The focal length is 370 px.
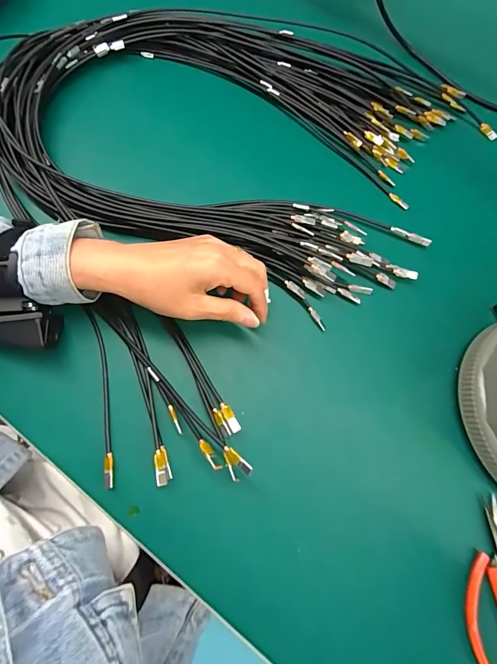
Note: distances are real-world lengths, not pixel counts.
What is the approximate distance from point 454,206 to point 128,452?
1.362 ft

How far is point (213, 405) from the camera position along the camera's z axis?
332 mm

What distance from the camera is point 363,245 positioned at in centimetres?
38.2

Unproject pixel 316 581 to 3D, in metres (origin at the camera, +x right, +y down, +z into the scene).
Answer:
(0.053, 0.186, 0.356)

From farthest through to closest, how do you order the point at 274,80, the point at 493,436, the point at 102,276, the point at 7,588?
the point at 274,80 > the point at 493,436 > the point at 102,276 > the point at 7,588

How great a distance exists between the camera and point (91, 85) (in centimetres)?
39.7

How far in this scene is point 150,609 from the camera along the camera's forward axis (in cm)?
39.7

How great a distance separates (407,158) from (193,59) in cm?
29.1

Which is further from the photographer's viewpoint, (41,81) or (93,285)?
(41,81)

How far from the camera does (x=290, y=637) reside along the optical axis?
13.37 inches

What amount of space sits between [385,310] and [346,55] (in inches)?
12.17

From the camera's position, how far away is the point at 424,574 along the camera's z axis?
0.353 meters

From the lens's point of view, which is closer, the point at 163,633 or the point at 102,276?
the point at 102,276

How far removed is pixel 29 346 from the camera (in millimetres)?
343

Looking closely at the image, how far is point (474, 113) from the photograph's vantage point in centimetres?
43.0

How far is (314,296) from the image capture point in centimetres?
36.3

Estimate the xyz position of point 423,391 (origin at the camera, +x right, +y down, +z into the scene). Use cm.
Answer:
(15.8, 4.5, 36.6)

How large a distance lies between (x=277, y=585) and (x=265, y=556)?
20 millimetres

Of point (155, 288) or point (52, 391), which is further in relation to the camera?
point (52, 391)

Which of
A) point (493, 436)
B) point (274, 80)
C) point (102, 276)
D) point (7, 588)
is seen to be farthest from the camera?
point (274, 80)

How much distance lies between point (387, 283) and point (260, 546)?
0.252 m

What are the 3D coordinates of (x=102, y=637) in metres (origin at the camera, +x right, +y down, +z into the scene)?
(-0.076, 0.147, 0.230)

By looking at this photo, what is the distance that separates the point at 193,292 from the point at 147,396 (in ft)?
0.361
